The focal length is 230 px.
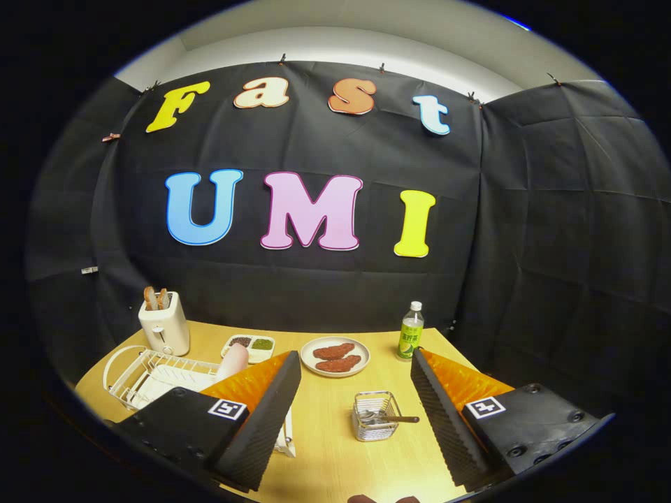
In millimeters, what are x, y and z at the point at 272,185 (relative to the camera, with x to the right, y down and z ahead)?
(-218, -259, 736)

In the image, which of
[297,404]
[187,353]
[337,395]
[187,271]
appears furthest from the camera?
[187,271]

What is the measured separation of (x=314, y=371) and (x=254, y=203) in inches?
24.49

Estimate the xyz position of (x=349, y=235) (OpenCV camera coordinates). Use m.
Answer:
(0.049, -0.064, 0.800)

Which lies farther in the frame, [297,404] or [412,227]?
[412,227]

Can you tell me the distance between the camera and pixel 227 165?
2.305ft

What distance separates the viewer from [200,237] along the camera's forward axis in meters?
0.72

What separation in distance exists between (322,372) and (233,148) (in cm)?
87.1

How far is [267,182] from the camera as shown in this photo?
73.1 cm

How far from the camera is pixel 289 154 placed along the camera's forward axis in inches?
28.84

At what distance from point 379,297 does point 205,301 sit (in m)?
0.67

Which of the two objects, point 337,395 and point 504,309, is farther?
point 504,309

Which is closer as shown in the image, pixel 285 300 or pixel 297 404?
pixel 297 404

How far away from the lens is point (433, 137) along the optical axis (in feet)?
2.64

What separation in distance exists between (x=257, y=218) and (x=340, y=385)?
0.64 metres

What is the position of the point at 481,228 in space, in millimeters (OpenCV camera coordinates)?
(640, -128, 864)

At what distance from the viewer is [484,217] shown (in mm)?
854

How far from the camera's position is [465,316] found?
3.006 ft

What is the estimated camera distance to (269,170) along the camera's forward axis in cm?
72.9

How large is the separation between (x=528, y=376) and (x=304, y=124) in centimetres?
143.6

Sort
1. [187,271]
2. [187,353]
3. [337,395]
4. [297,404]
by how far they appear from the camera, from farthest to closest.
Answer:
[187,271], [187,353], [337,395], [297,404]

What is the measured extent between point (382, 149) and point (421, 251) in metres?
0.48

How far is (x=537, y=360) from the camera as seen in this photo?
0.51m
